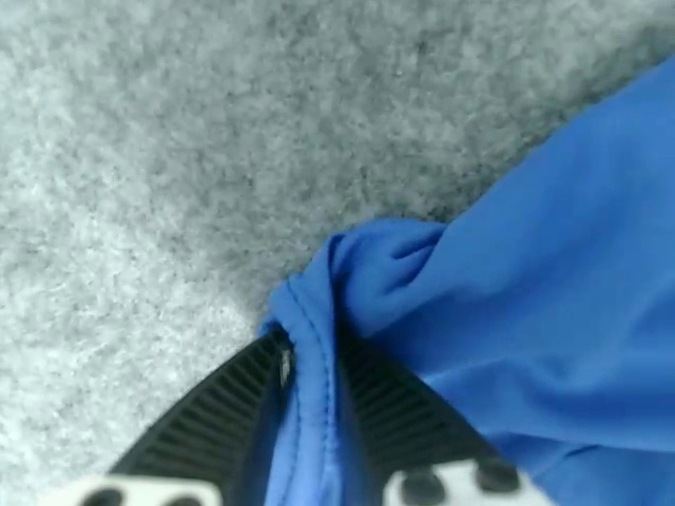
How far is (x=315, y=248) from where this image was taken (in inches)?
4.38

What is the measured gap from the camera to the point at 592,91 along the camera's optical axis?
0.100 meters

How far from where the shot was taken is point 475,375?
0.406ft

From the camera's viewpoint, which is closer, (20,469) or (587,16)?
(587,16)

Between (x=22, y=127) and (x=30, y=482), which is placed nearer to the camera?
(x=22, y=127)

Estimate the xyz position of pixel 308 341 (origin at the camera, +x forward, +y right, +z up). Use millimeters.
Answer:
(113, -6, -20)

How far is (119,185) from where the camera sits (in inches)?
4.09

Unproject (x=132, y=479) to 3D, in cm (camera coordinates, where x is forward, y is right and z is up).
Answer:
(7.8, -3.3, -3.6)

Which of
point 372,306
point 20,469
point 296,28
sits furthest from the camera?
point 20,469

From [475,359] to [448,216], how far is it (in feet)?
0.125

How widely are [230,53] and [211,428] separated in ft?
0.239

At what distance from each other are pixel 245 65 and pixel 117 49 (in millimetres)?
25

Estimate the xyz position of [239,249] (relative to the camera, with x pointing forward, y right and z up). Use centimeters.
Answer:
(11.1, -2.2, 0.1)

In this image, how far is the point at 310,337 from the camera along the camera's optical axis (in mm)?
113

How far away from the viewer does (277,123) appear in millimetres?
99

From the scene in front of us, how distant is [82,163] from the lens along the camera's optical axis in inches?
4.01

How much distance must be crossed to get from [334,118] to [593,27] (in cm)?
5.4

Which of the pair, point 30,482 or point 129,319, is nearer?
point 129,319

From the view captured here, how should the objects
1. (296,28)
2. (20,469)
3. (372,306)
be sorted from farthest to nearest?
(20,469) → (372,306) → (296,28)

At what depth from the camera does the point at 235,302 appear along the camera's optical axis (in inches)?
4.57

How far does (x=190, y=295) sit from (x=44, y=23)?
0.206 ft

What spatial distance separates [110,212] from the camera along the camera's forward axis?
0.106m

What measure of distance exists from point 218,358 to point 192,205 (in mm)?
41
